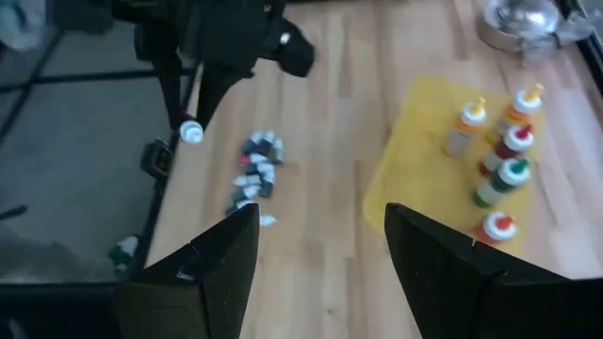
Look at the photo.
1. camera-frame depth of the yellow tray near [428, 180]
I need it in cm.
47.1
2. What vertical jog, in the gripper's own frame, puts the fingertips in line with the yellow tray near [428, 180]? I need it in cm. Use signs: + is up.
-13.0
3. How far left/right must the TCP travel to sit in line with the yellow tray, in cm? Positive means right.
18.8
